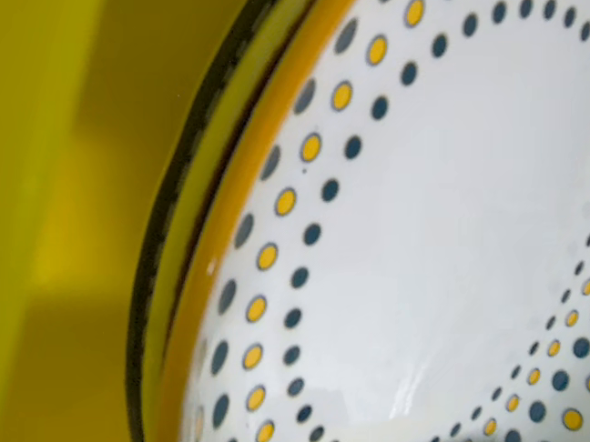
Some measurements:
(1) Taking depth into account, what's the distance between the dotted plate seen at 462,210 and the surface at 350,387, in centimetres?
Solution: ~4.9 centimeters
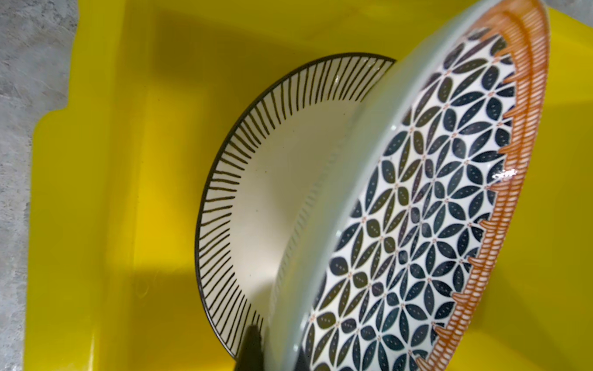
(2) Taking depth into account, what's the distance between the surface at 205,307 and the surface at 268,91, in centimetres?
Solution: ~10.9 centimeters
